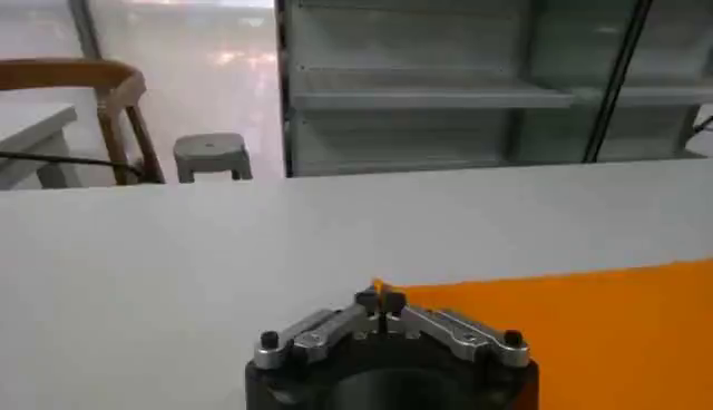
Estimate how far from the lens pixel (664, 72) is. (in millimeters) 1256
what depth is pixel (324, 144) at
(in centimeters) 144.1
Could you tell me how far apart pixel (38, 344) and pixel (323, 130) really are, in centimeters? 127.9
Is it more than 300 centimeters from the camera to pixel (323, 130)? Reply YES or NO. NO
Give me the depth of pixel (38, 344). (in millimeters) 191
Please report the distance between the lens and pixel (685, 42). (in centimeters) 124.2
